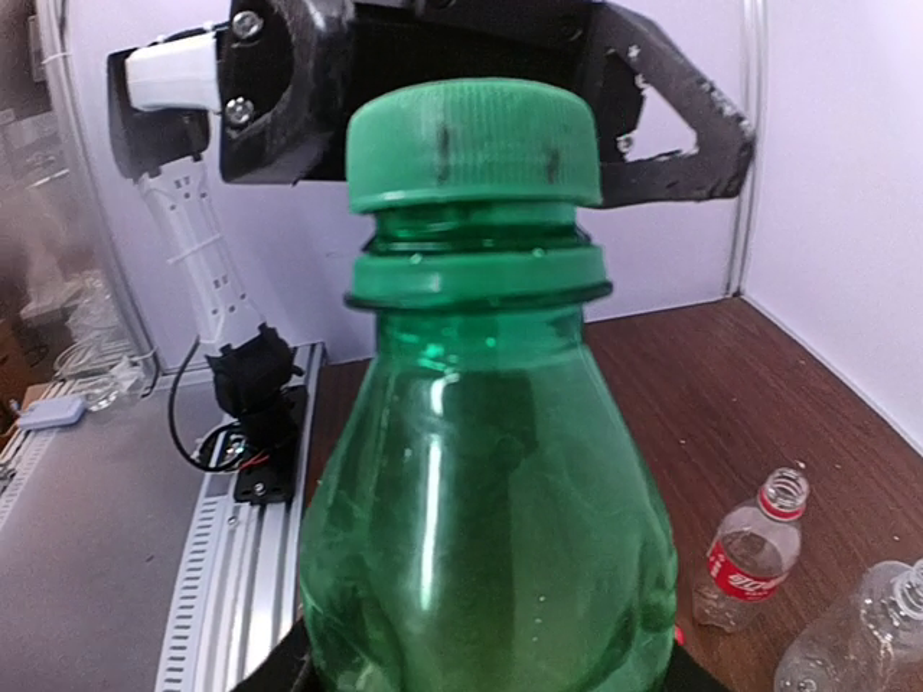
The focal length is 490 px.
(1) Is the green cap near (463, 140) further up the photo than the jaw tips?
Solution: yes
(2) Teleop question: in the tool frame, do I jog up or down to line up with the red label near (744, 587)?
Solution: down
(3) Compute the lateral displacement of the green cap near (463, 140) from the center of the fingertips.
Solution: left 0.2 centimeters
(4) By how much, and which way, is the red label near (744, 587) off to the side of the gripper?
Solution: right 18.1 centimeters
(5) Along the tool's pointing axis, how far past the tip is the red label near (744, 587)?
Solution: about 11.2 centimeters
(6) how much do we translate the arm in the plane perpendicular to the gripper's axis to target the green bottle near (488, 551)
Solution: right 0.1 centimeters, up 4.8 centimeters
